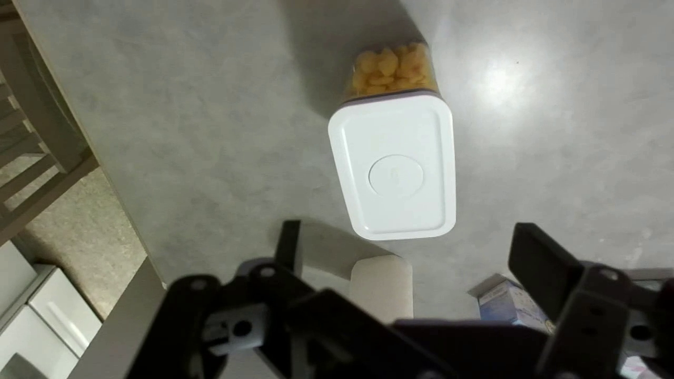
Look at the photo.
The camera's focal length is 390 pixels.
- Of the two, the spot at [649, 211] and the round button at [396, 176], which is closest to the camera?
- The round button at [396, 176].
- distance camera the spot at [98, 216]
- 1.623 metres.
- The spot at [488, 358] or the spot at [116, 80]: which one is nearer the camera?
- The spot at [488, 358].
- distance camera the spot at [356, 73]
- 0.438 metres.
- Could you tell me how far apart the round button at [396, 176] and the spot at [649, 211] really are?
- 0.433 metres.
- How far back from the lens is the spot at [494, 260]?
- 0.653 metres.
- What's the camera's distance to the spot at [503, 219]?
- 0.594 metres.
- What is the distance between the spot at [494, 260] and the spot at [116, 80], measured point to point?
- 0.637 metres.
